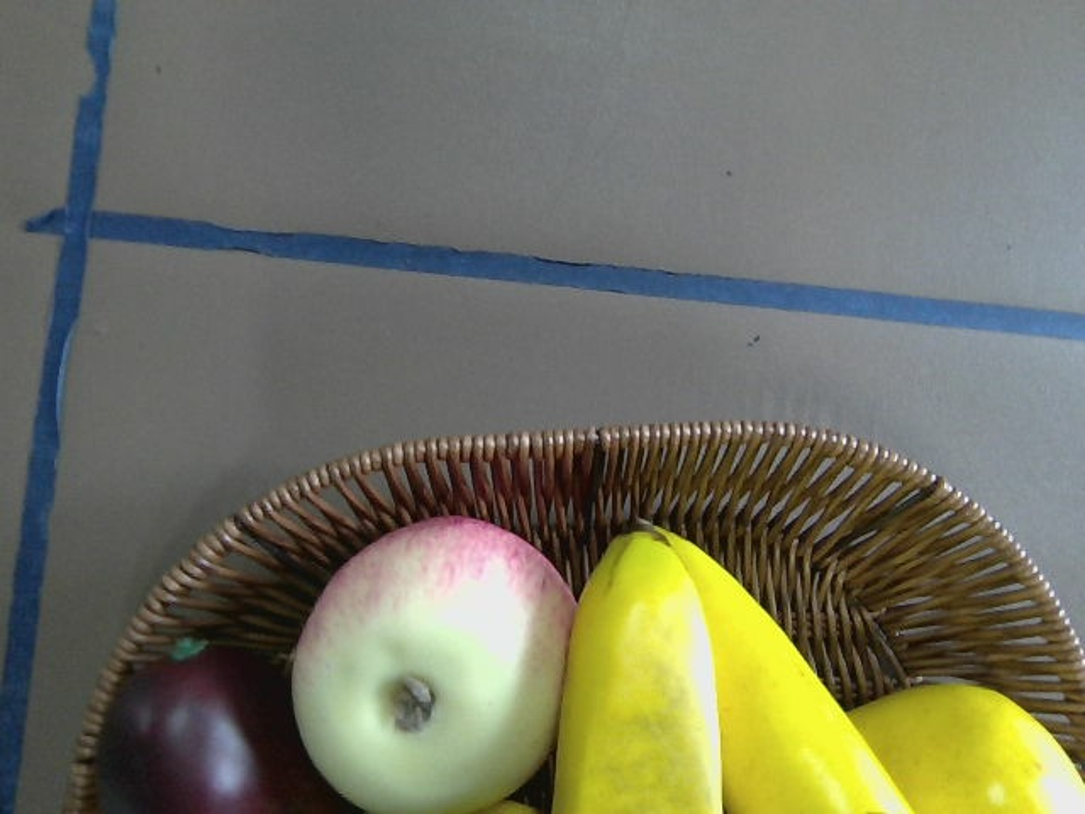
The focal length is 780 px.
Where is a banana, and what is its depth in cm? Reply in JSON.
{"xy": [638, 730], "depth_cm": 18.3}
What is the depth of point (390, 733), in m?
0.20
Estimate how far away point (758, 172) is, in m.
0.29
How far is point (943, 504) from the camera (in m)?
0.24
